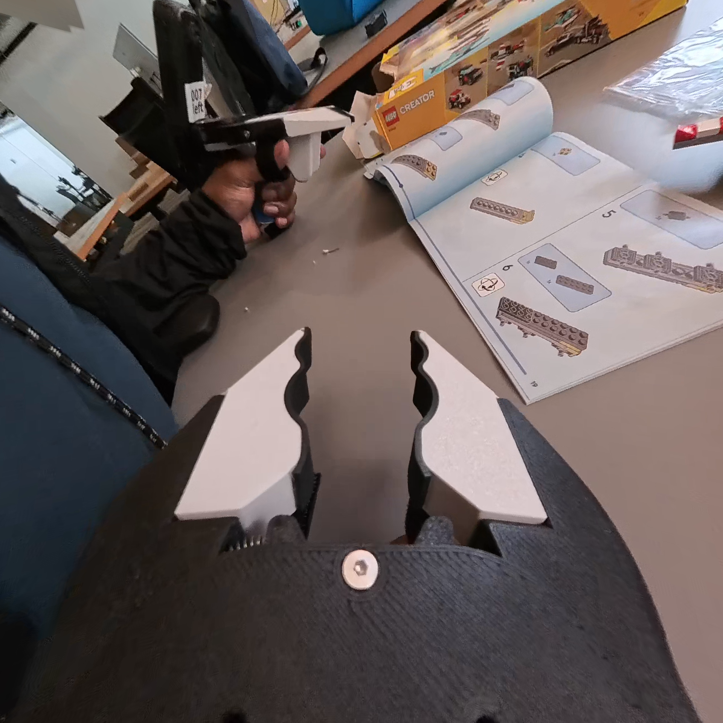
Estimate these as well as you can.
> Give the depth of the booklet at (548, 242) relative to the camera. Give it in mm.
192mm
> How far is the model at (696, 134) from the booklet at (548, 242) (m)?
0.080m
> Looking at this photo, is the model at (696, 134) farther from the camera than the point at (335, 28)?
no
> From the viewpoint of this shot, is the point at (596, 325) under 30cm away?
yes
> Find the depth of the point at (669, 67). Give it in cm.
21.8cm
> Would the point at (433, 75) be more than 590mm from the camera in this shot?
no
